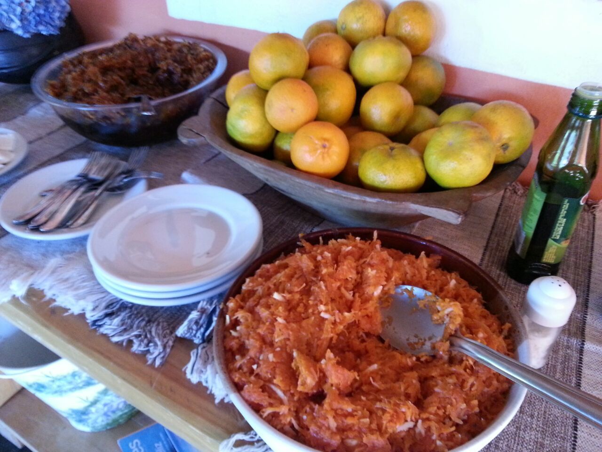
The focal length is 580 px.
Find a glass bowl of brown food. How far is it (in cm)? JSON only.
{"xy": [130, 86], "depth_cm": 85.5}
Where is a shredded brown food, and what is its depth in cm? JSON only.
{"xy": [132, 71], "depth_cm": 87.5}
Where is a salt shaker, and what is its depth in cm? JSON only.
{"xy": [546, 314], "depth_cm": 53.8}
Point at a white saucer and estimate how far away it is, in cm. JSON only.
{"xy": [175, 238], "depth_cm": 65.6}
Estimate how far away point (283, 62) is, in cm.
66.0
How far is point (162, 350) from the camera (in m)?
0.583
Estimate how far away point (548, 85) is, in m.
0.717
